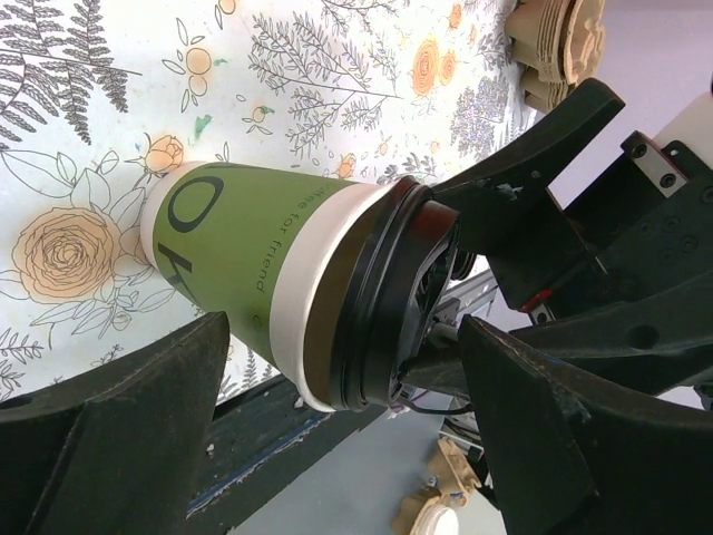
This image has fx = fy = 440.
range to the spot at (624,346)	14.0 centimeters
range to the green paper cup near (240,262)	14.7 centimeters
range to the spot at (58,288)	17.5 centimeters
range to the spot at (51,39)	14.6 centimeters
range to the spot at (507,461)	10.4 centimeters
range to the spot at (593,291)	19.6 centimeters
